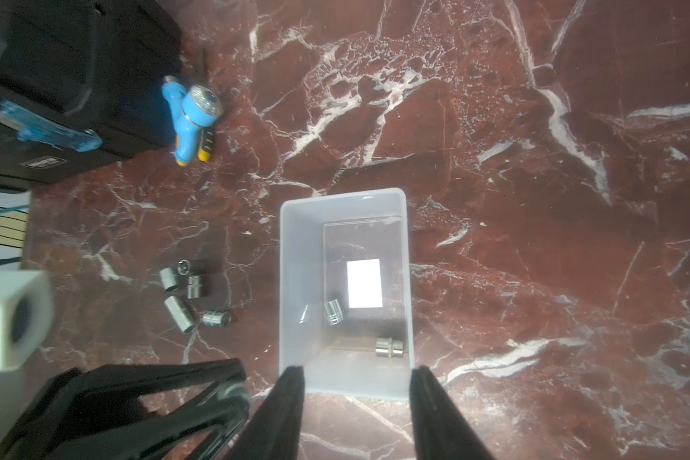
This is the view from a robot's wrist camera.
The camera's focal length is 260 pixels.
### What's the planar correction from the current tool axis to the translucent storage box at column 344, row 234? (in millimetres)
13 millimetres left, then 45 millimetres down

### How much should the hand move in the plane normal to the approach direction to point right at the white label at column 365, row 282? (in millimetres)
9 millimetres right, then 81 millimetres down

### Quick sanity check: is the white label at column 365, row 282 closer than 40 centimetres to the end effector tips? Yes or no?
yes

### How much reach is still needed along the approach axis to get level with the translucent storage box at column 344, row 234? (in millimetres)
about 192 millimetres

